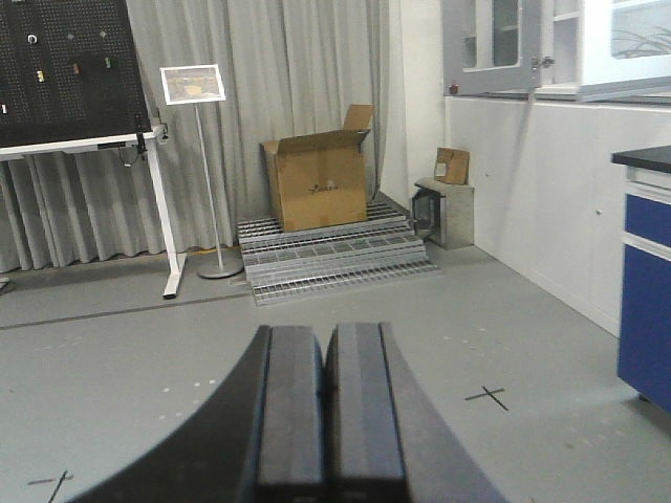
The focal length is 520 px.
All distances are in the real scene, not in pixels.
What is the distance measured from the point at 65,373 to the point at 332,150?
1667mm

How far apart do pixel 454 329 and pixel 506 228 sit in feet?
2.73

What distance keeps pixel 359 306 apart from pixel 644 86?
1.44m

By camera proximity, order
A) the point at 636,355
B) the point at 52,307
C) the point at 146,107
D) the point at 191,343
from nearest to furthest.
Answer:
the point at 636,355, the point at 191,343, the point at 146,107, the point at 52,307

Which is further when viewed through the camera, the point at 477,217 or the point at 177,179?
the point at 177,179

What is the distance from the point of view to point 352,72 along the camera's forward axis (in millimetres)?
3299

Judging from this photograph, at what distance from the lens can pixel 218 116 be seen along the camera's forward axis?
3.23 meters

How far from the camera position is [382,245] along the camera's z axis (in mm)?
2828

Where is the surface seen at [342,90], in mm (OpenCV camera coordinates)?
(116, -880, 3313)

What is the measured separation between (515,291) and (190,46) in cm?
226.6

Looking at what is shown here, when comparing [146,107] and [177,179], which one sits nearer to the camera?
[146,107]

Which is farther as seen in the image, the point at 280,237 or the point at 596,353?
the point at 280,237

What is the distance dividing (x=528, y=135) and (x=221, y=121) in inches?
71.36

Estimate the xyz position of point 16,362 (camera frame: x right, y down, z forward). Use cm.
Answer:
(-128.7, 56.1, 218.1)

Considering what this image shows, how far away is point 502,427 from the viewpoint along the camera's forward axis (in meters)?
1.54

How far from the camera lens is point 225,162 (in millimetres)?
3324

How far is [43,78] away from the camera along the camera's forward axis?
7.851 feet

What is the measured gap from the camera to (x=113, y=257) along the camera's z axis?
3334 mm

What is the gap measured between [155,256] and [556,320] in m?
2.39

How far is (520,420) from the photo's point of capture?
1561mm

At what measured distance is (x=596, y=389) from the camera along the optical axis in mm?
1674

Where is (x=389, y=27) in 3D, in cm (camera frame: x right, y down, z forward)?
(40.9, -125.6, 325.8)

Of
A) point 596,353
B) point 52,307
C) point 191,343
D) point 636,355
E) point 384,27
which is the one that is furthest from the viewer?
point 384,27
